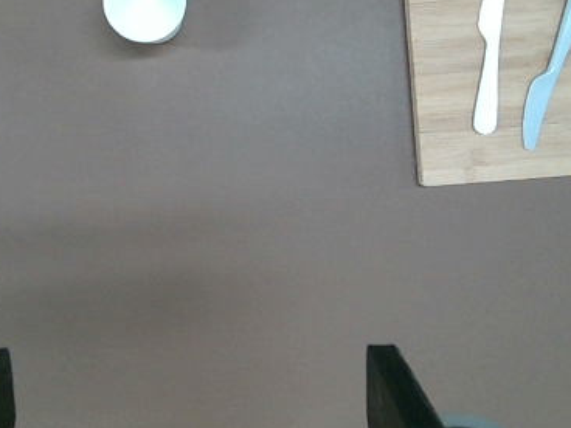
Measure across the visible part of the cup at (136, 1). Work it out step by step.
Physical span ≈ 7.7 cm
Edges: (103, 1), (185, 1)
Apparent span = 185 - 103 = 82 px
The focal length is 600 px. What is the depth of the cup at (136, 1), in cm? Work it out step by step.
Depth = focal length × physical span / apparent span = 600 × 7.7 / 82 = 56.3 cm
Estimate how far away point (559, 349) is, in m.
0.622
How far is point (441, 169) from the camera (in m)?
0.612
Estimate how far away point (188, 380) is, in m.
0.641
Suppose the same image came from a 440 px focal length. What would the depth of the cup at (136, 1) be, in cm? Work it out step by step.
Depth = focal length × physical span / apparent span = 440 × 7.7 / 82 = 41.3 cm
